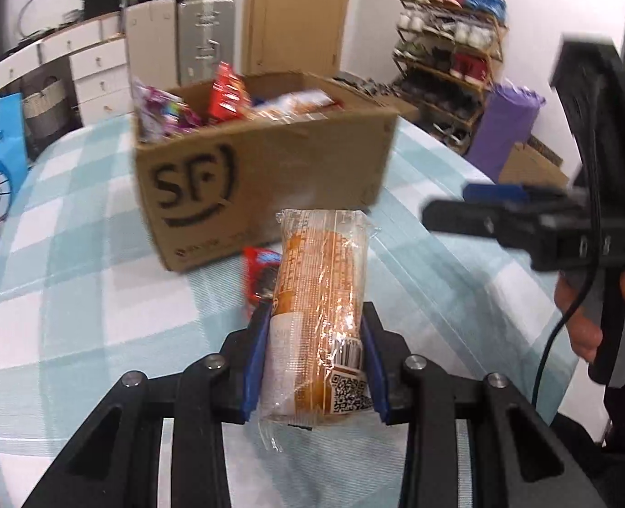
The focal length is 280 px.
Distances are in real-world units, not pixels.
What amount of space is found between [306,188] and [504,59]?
1.717 m

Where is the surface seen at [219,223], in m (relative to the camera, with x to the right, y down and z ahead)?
(-0.061, -0.020, 0.178)

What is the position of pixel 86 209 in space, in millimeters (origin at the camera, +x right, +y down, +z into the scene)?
(-250, -44, 232)

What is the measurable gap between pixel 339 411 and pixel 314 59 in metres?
2.700

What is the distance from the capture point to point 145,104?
16.4 centimetres

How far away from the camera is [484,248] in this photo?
256mm

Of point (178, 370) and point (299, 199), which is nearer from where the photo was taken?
point (178, 370)

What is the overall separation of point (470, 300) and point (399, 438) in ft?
0.431

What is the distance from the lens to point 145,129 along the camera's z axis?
17.3 cm

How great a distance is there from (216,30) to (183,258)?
1.676 m

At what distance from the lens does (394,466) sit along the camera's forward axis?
0.408ft

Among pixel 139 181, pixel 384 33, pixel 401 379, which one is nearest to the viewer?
pixel 401 379

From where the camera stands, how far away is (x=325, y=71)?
7.347ft

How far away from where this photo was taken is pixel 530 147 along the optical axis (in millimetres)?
1019

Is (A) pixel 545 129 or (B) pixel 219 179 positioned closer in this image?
(B) pixel 219 179

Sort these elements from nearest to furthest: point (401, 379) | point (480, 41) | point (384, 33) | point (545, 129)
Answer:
1. point (401, 379)
2. point (480, 41)
3. point (545, 129)
4. point (384, 33)

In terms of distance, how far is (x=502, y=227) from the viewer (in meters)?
0.104

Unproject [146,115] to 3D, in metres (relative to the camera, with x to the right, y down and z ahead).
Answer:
(-0.129, -0.104, 0.169)

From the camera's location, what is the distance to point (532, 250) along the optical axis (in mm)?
92

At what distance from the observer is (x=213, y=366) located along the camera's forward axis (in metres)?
0.075

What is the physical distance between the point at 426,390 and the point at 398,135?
43.1cm

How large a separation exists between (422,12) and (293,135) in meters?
1.792

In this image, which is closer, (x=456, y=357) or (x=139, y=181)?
(x=139, y=181)
